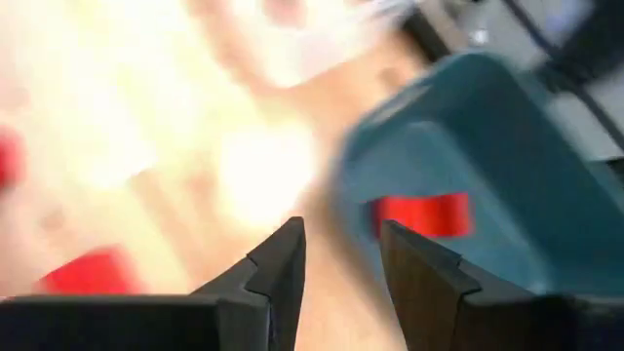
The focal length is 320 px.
- If the two vertical halves of the frame changed places, would the part of the teal bin at 462,136 be found to the right of the centre line?
= no
- For a grab at the centre of this view, which way would the grab be too far relative to the smooth red rounded-end block at 436,215, right or left?
= left
